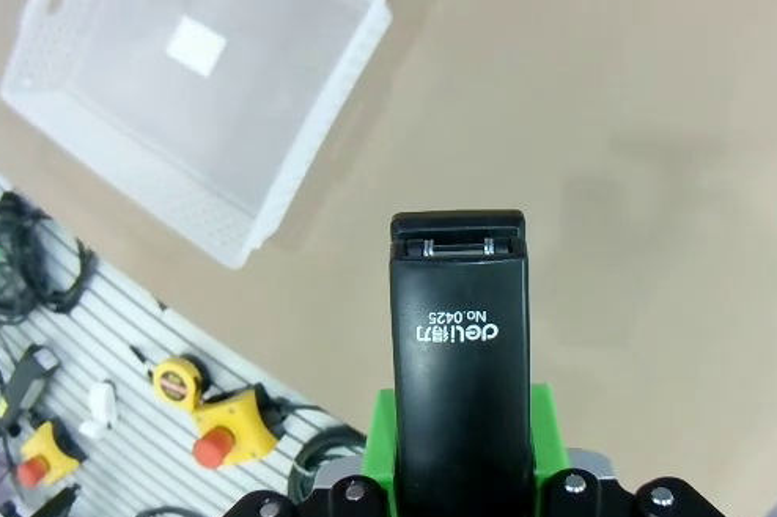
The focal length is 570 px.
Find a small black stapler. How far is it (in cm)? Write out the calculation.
Pixel: (461, 395)
Opposite edges: (397, 410), (530, 410)
Span in the image = 530 - 397 = 133 px
Real span ≈ 2.6 cm
Distance = focal length * real span / span in the image = 570 * 2.6 / 133 = 11.1 cm
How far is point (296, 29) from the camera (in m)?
0.40
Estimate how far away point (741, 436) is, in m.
0.44
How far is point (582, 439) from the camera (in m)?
0.45
